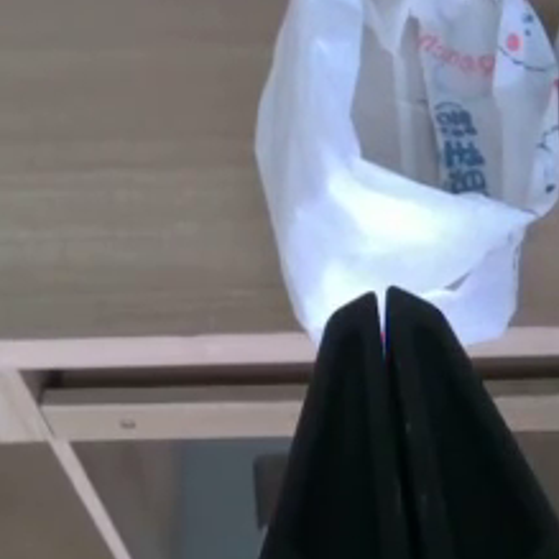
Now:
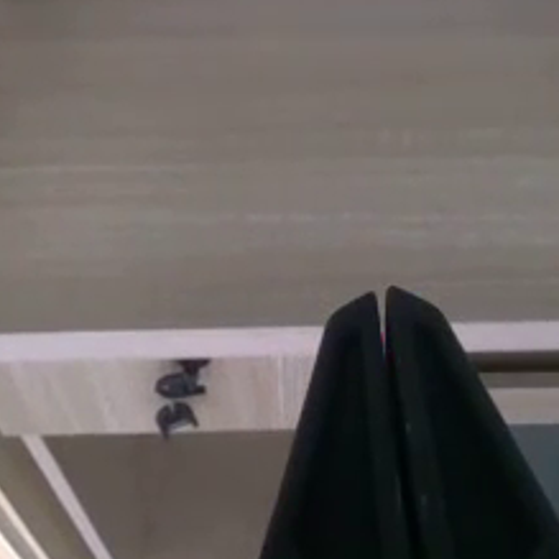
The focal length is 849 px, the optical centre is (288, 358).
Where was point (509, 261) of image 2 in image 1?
[80, 277]
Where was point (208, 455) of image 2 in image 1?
[16, 467]
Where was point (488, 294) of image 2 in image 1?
[46, 310]
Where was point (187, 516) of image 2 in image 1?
out of view
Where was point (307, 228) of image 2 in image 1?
out of view
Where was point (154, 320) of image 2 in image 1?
out of view
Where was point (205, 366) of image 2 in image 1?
out of view
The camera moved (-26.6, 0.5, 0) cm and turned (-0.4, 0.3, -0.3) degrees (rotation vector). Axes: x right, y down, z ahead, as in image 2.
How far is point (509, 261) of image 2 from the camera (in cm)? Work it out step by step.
Match in image 1: (80, 277)
Lens distortion: small
With the camera's turn undone = (80, 277) rotated by (0.4, -0.3, 0.3) degrees = (76, 270)
Disparity in x = 76 − 509 = -433 px
Pixels from centre = 76 − 288 = -212 px
Depth = (focal length × move right − pixels from centre × move ahead) ÷ disparity = (849 × (-26.6) − (-212) × 0) ÷ (-433) = (-22583.4 − 0) ÷ (-433) = -22583.4 ÷ (-433) = 52.2 cm
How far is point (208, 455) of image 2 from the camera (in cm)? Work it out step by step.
Match in image 1: (16, 467)
Lens distortion: small
With the camera's turn undone = (16, 467) rotated by (0.4, -0.3, 0.3) degrees = (11, 460)
Disparity in x = 11 − 208 = -197 px
Pixels from centre = 11 − 288 = -277 px
Depth = (focal length × move right − pixels from centre × move ahead) ÷ disparity = (849 × (-26.6) − (-277) × 0) ÷ (-197) = (-22583.4 − 0) ÷ (-197) = -22583.4 ÷ (-197) = 114.6 cm
